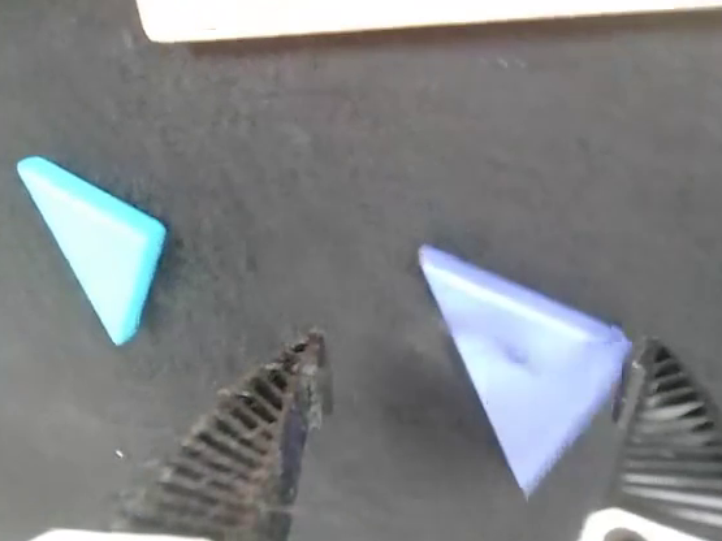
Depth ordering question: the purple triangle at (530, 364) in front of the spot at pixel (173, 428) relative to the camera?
Yes.
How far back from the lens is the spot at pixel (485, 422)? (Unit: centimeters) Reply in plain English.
The z-distance from the camera to the spot at pixel (485, 422) is 15.1 cm.
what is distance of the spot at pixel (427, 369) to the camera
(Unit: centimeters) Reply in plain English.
Relative to the camera, the spot at pixel (427, 369) sits at a depth of 14.8 cm.
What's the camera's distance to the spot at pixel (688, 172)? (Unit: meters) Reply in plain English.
Seen from the camera, the spot at pixel (688, 172) lies at a depth of 0.109 m.
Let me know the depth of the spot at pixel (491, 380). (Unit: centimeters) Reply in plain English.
The camera is separated from the spot at pixel (491, 380) by 13.8 cm.
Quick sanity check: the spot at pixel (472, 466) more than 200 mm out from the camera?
No.
